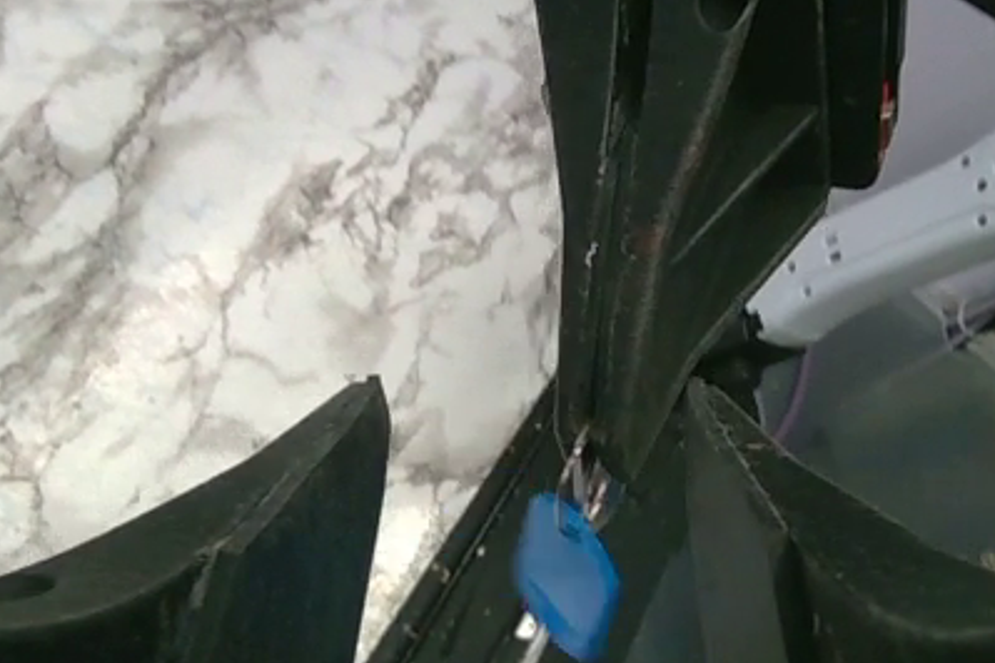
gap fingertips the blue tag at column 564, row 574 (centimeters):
3.0
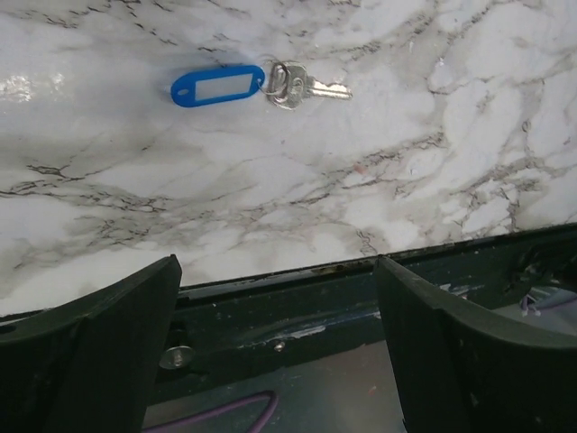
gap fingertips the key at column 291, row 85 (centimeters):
10.7
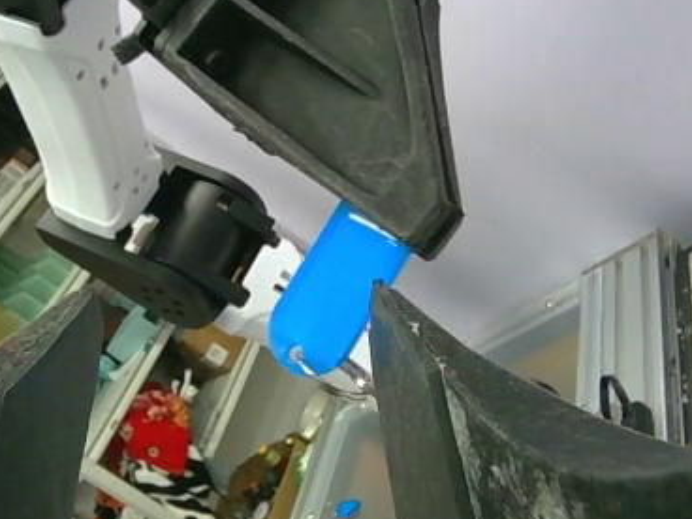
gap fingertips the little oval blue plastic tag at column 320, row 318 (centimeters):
2.2
